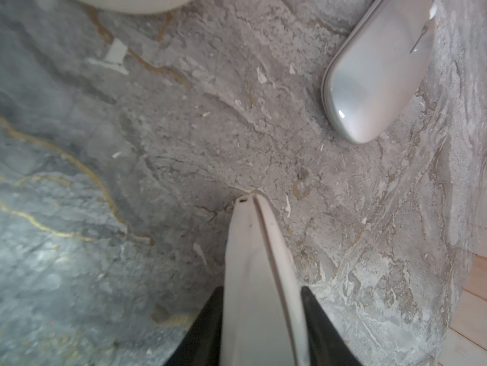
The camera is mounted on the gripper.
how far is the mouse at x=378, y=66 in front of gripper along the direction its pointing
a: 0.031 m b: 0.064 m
b: 0.064 m

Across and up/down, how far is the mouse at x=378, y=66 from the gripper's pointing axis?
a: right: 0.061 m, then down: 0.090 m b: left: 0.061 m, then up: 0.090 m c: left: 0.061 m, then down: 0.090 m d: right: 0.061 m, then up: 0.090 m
d: right: 0.061 m, then up: 0.090 m

